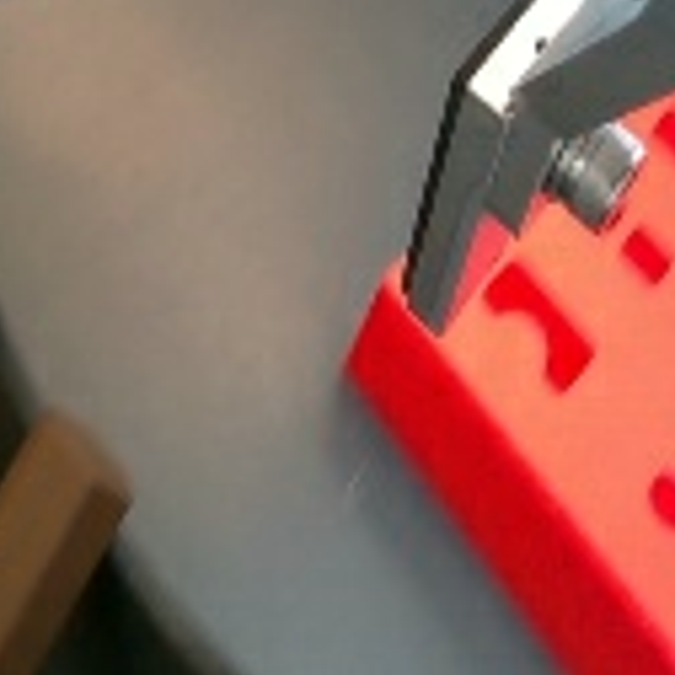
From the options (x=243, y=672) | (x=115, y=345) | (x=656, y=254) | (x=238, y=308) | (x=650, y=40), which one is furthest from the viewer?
(x=656, y=254)

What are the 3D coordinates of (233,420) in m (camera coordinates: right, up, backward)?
(-0.043, -0.025, -0.338)

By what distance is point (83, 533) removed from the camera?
0.717 ft

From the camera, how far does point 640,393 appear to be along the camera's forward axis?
0.344 meters

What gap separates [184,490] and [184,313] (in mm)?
61

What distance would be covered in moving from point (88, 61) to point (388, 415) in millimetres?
192

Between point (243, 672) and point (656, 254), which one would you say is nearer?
point (243, 672)

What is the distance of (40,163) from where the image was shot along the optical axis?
14.12 inches

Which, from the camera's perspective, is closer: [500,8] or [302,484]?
[302,484]

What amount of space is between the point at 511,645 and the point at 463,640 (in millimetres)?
19

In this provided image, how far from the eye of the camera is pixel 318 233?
394 millimetres

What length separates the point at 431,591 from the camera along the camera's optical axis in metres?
0.336

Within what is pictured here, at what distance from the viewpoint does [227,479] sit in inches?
12.88

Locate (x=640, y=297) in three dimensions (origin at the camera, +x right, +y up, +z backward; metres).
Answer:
(0.123, 0.014, -0.367)

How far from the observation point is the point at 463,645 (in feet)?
1.089

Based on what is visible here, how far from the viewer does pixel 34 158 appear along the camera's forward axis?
35.8 centimetres

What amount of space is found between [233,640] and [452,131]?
0.713 feet

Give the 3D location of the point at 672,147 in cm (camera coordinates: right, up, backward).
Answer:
(16.1, 7.1, -43.2)

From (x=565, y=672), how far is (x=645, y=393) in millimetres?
85

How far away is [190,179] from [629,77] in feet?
0.985

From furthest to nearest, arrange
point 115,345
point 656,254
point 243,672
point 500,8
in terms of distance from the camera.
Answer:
point 500,8, point 656,254, point 115,345, point 243,672

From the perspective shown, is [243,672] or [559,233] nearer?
[243,672]

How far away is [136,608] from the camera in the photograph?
245mm
